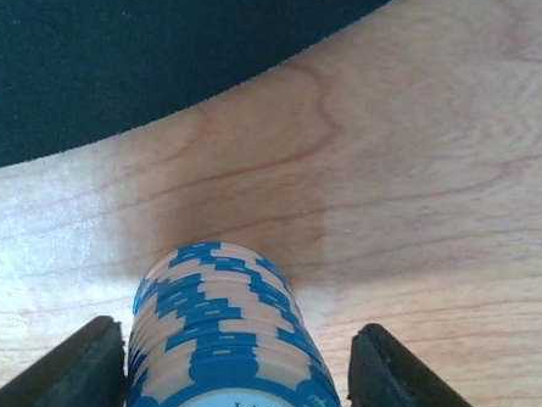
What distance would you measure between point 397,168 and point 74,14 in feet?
0.253

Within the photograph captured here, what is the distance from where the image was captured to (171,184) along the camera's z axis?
108mm

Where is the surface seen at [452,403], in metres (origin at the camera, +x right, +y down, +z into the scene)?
(0.023, 0.026, 0.064)

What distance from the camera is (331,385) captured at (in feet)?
0.278

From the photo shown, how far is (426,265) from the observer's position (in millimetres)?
121

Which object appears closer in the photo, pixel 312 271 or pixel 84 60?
pixel 84 60

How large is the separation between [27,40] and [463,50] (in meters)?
0.091

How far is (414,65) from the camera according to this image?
0.337 feet

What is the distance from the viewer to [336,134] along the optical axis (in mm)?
107

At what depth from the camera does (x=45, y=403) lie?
6.2 centimetres

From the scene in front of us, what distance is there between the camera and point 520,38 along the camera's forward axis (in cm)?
10.3

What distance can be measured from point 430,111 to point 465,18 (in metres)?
0.020

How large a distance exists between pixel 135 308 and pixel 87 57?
0.190 feet

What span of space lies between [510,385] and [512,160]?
0.066 meters

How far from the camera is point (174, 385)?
0.078 m

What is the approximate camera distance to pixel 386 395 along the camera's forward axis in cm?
7.4

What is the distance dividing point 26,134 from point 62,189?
0.048 feet

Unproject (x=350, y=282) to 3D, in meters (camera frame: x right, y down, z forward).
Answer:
(0.019, 0.019, 0.121)

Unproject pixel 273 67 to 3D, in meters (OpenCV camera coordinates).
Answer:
(0.000, -0.029, 0.100)

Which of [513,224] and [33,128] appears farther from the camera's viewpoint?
[513,224]
